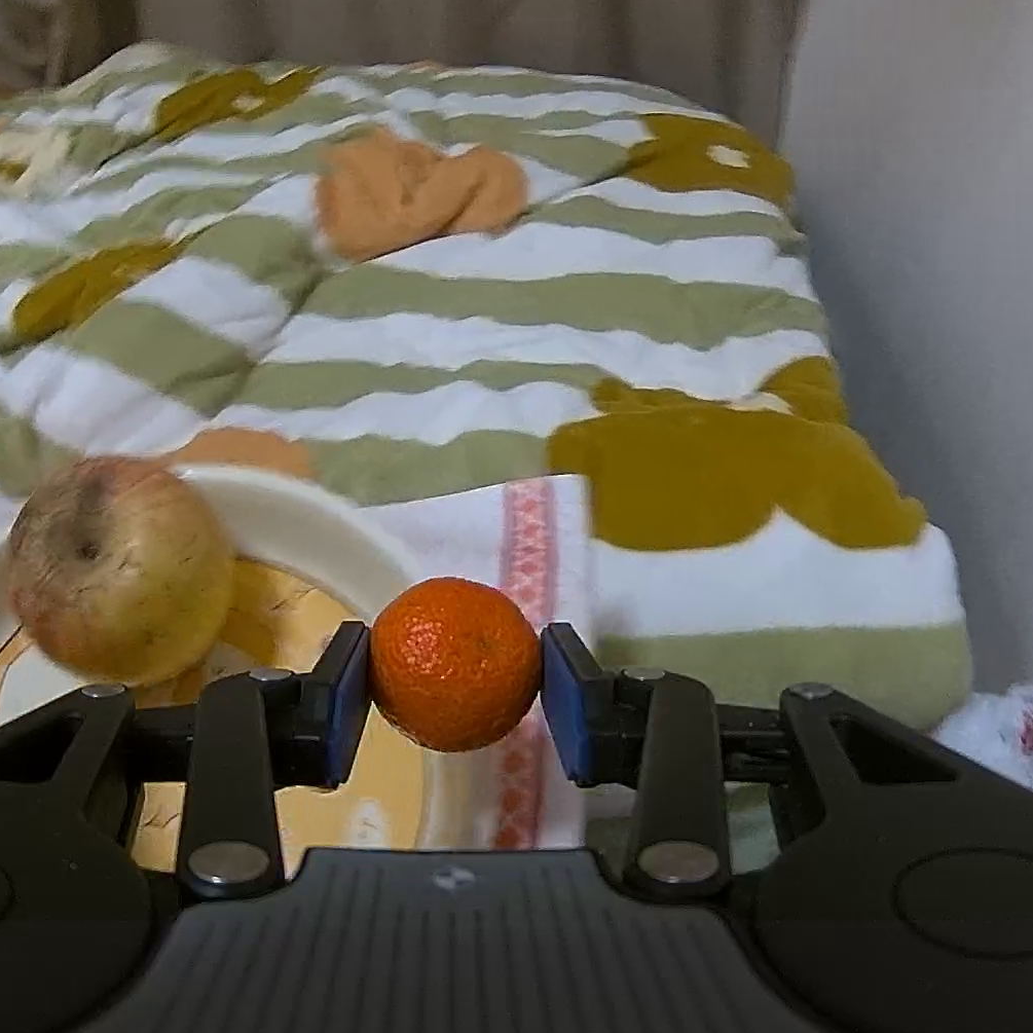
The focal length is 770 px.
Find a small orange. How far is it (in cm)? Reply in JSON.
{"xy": [453, 650], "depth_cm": 12.9}
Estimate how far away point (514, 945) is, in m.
0.05
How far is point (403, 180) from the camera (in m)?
0.75
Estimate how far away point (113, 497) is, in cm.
20.6
